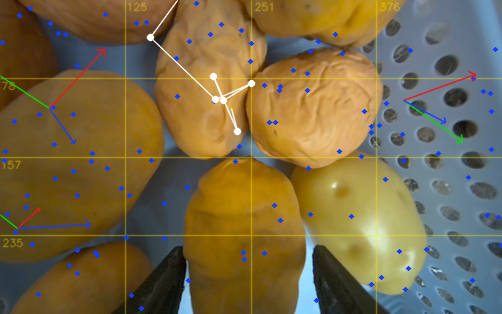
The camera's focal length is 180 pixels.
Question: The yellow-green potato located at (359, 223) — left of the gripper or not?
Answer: no

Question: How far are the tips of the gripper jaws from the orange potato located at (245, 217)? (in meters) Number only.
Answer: 0.034

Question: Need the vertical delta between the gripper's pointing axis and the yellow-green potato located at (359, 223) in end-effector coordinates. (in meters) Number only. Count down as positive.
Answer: -0.017

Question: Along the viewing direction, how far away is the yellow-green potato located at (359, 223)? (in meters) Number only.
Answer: 0.092

